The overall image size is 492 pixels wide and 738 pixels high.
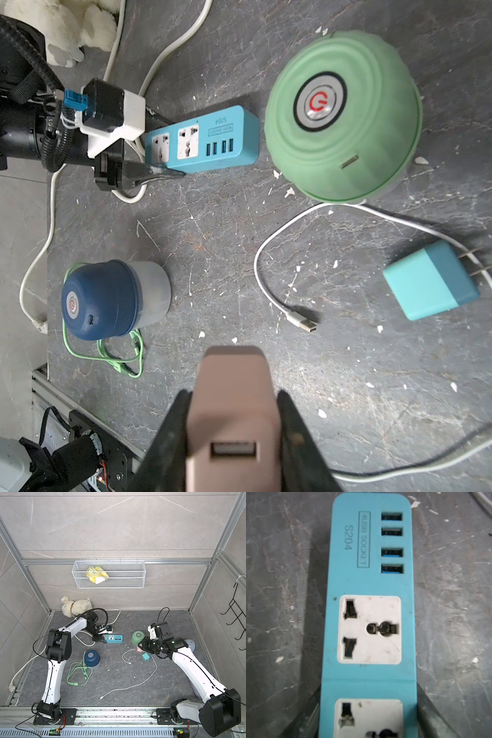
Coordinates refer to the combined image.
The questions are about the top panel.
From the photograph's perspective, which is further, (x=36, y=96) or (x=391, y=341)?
(x=36, y=96)

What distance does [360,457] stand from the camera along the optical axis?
0.814 ft

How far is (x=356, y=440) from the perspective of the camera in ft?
0.819

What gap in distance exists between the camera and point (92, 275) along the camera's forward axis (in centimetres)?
31.1

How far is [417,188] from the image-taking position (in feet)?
0.734

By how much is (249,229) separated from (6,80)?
0.272 meters

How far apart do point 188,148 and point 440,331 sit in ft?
0.951

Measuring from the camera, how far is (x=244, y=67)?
1.027 feet

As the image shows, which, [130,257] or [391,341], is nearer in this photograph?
[391,341]

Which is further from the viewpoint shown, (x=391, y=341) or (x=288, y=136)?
(x=391, y=341)

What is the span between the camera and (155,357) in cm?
40.4

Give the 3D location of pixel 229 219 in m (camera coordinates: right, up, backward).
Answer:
(-0.020, 0.029, -0.326)

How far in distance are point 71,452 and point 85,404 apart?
88 millimetres

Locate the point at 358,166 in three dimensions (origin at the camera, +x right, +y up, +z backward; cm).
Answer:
(5.9, 3.9, -14.9)

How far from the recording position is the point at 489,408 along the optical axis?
20.1 cm

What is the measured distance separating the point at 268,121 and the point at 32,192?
726mm

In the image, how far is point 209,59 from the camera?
1.120 ft
